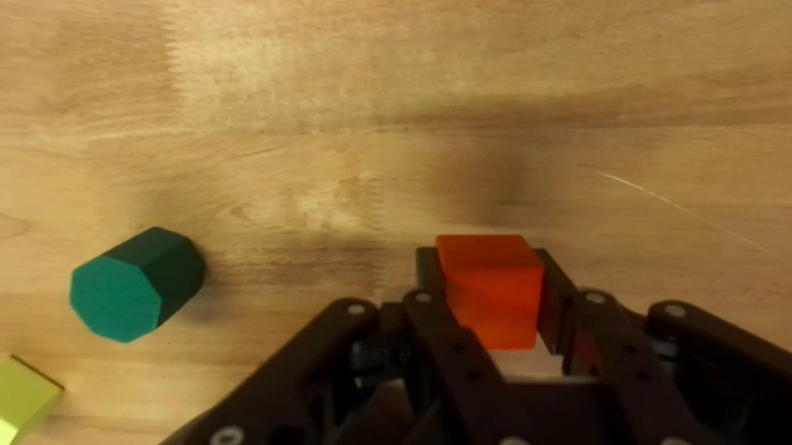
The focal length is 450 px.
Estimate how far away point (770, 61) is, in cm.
16.9
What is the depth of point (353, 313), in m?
0.117
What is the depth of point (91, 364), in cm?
24.2
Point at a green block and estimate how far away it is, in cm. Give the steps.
Position in the image: (138, 282)
Edge pixels: (117, 246), (160, 325)
Size in pixels = √((160 − 117)² + (325 − 246)²) = 90 px
Real size ≈ 3.7 cm
Depth = focal length × real size ÷ size in pixels = 450 × 3.7 ÷ 90 = 18.5 cm
